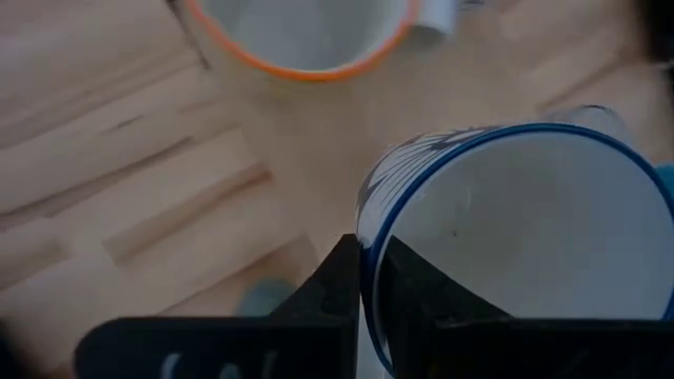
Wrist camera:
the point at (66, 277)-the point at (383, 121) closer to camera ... the point at (383, 121)
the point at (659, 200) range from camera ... 0.093 m
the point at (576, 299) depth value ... 0.108 m
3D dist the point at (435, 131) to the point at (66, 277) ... 0.373 m
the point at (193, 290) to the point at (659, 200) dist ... 0.377 m
